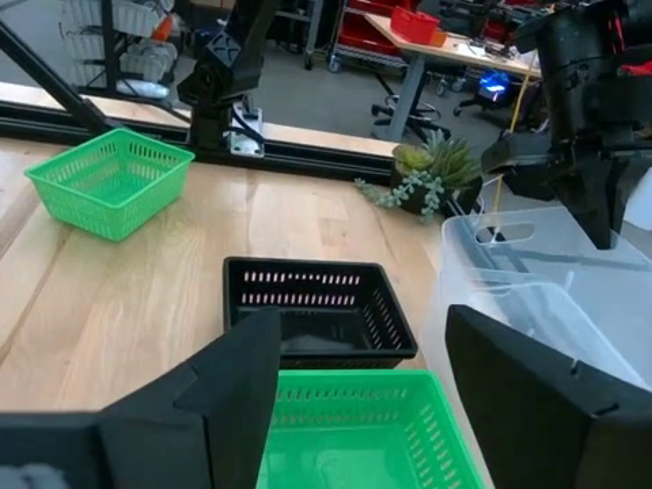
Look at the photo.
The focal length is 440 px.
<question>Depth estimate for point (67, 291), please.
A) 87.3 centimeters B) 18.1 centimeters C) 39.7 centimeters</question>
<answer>C</answer>
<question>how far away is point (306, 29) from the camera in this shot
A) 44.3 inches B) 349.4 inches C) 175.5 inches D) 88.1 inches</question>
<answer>C</answer>
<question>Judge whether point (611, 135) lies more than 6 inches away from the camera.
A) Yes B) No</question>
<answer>A</answer>
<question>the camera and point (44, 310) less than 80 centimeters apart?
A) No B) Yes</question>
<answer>B</answer>
